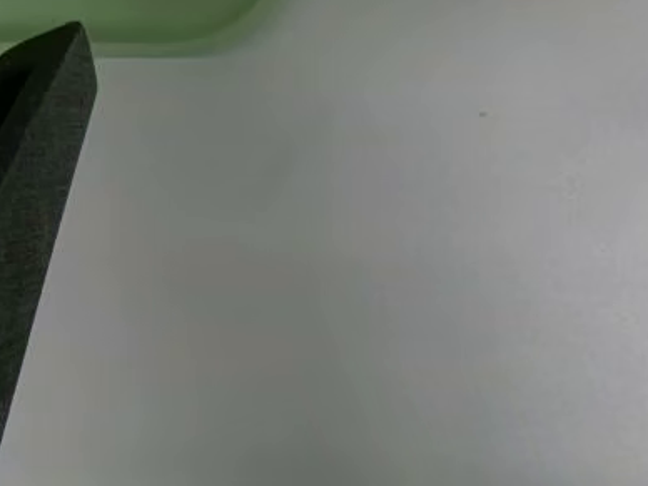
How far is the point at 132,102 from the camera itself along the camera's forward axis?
0.306 metres

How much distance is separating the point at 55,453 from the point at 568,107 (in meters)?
0.183

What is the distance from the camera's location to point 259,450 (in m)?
0.325

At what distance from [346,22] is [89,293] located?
0.358ft

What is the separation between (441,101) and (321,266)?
5.8 cm

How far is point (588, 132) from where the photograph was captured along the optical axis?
0.930 feet

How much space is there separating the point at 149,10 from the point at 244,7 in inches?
1.06

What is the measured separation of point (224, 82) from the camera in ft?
0.983

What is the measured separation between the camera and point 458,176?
0.962 feet

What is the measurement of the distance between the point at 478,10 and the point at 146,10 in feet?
0.299

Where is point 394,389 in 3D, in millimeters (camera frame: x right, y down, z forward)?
(21, 41, 312)

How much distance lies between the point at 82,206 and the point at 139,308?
0.110ft

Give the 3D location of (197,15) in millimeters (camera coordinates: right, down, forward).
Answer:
(-34, -63, 295)

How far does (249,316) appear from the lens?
0.315m

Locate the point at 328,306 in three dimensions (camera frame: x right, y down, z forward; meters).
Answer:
(0.002, 0.017, 0.310)

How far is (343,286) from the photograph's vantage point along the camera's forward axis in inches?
12.11

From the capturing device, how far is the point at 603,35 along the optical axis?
0.276 m

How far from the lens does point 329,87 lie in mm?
294
